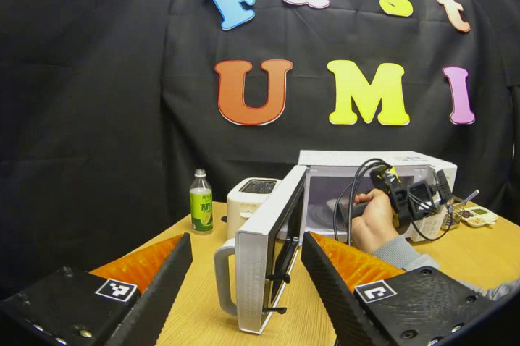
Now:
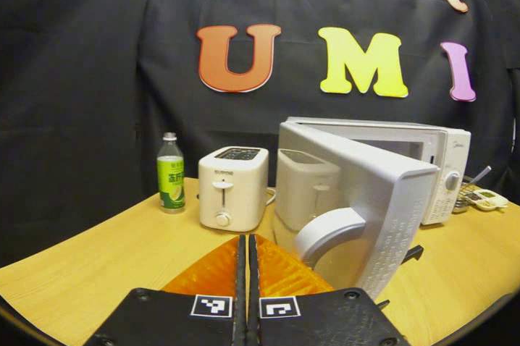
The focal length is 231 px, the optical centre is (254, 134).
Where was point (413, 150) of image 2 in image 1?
[406, 182]
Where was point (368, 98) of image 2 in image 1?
[373, 128]
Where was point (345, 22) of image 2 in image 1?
[352, 54]
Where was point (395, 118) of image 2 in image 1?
[397, 145]
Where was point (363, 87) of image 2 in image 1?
[367, 118]
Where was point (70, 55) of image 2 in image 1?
[96, 89]
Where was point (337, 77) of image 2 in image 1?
[344, 110]
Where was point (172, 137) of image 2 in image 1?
[201, 173]
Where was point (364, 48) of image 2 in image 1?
[369, 80]
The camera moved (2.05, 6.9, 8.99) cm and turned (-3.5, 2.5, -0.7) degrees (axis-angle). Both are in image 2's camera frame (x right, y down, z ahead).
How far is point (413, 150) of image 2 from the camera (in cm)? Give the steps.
Same point in image 1: (406, 182)
Lens distortion: too large to triangulate
Estimated depth ≈ 38.4 cm
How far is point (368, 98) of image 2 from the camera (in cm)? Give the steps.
Same point in image 1: (373, 128)
Lens distortion: too large to triangulate
Estimated depth ≈ 73.9 cm
